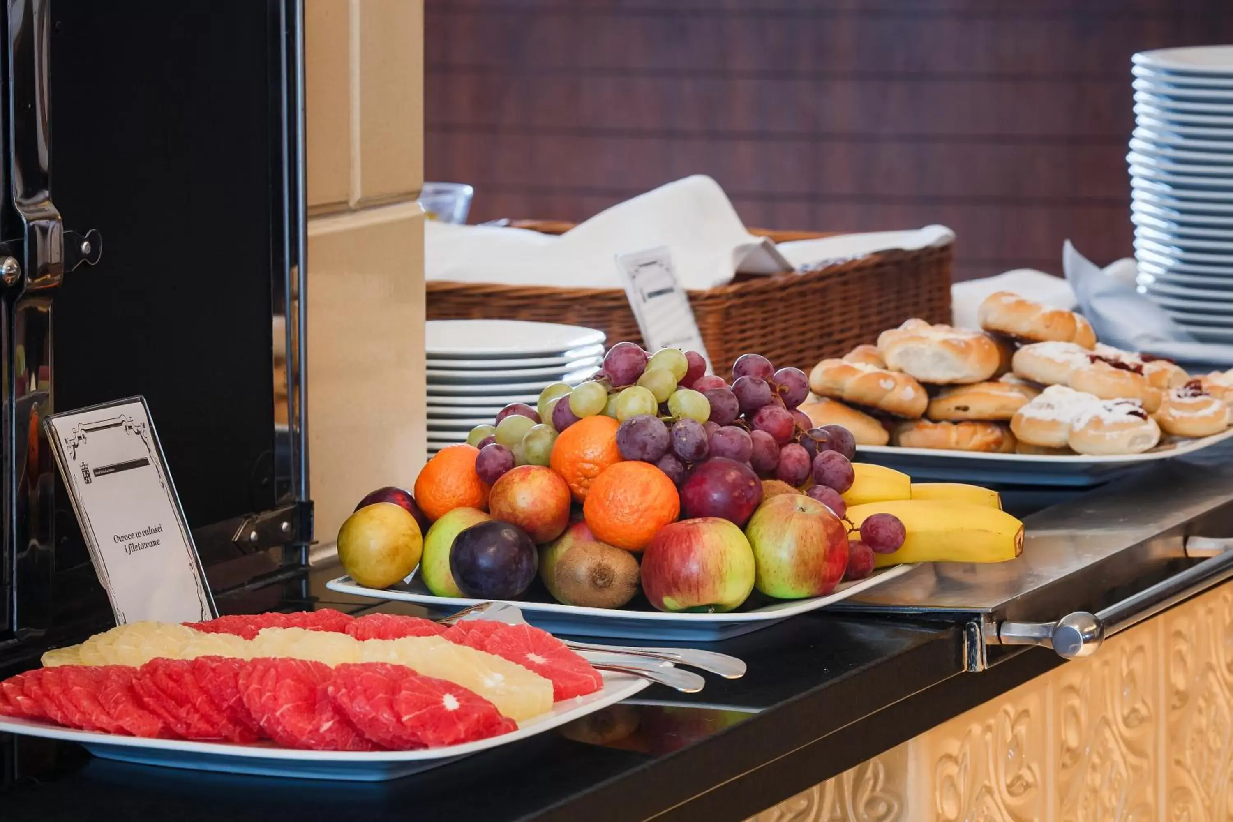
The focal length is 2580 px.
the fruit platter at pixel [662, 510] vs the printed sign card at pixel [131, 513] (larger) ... The fruit platter
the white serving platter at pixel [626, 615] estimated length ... 0.37 m
